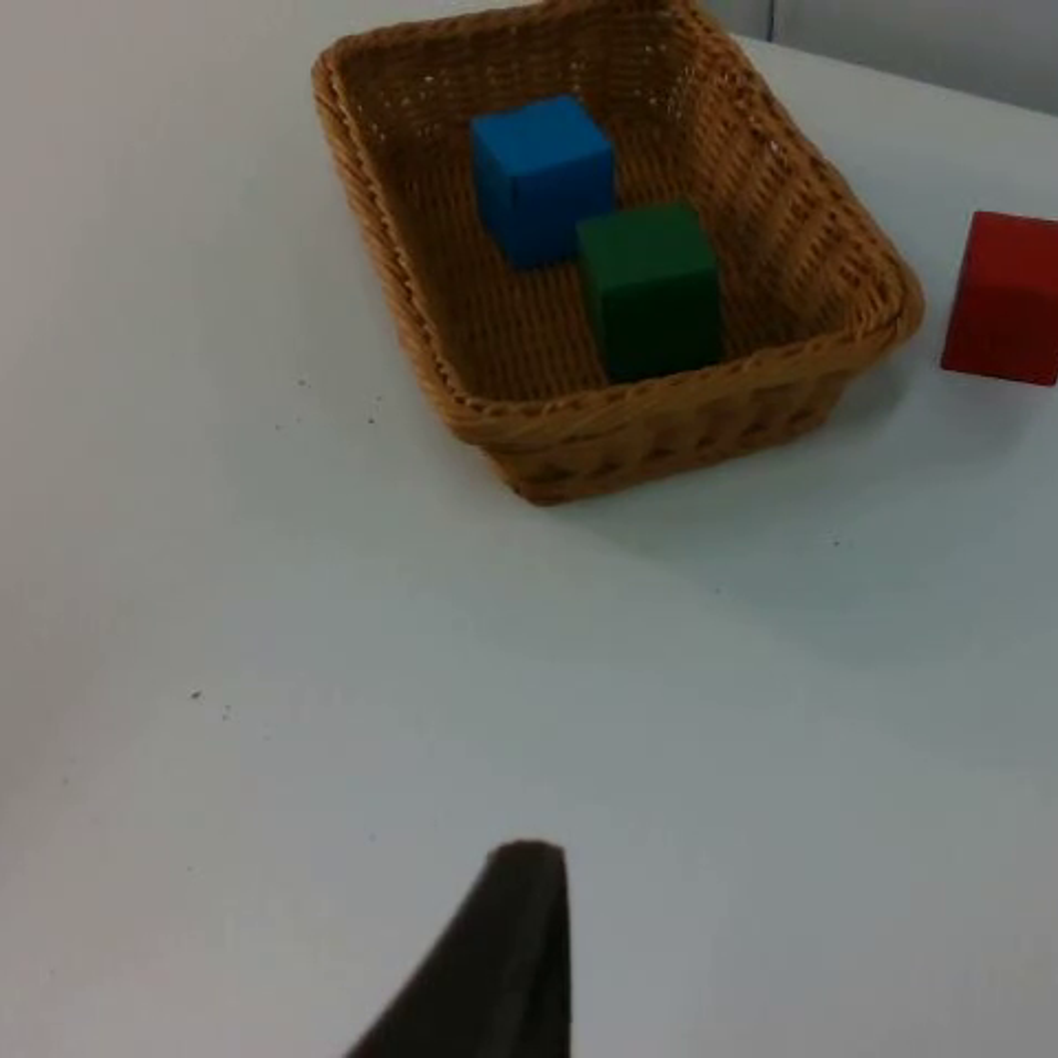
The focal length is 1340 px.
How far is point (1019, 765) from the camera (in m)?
0.45
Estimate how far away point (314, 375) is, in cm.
58.4
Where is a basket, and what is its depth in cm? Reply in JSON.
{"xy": [821, 296], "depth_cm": 56.2}
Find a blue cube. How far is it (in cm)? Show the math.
Position in the image: (543, 159)
Opposite edges: (527, 107), (565, 258)
Size in pixels = sqrt((565 - 527)^2 + (258 - 107)^2) = 156 px
Physical size: about 6.8 cm
Depth = focal length * physical size / size in pixels = 1340 * 6.8 / 156 = 58.4 cm
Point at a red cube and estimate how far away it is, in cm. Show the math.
Position in the image: (1021, 270)
Opposite edges: (1002, 378), (1035, 218)
Size in pixels = sqrt((1035 - 1002)^2 + (378 - 218)^2) = 163 px
Physical size: about 6.7 cm
Depth = focal length * physical size / size in pixels = 1340 * 6.7 / 163 = 55.1 cm
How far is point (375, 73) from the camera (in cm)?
64.5
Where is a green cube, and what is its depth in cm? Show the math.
Position in the image: (644, 258)
Opposite edges: (588, 303), (718, 278)
Size in pixels = sqrt((718 - 588)^2 + (303 - 278)^2) = 132 px
Physical size: about 5.2 cm
Depth = focal length * physical size / size in pixels = 1340 * 5.2 / 132 = 52.8 cm
